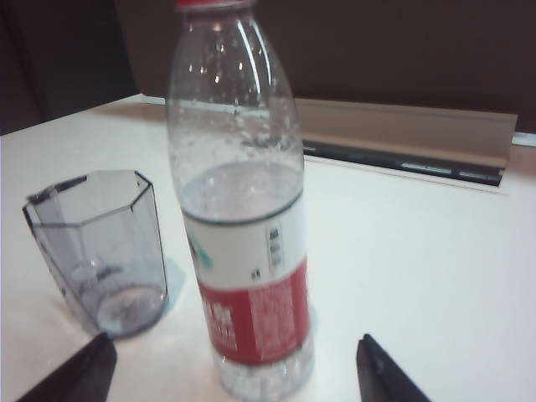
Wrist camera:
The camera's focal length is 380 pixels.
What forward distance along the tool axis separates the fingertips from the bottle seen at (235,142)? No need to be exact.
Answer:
8 centimetres
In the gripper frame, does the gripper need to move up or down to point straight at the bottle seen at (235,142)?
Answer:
up
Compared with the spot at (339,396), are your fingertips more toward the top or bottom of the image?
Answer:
top
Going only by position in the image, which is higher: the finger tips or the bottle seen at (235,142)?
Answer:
the bottle seen at (235,142)
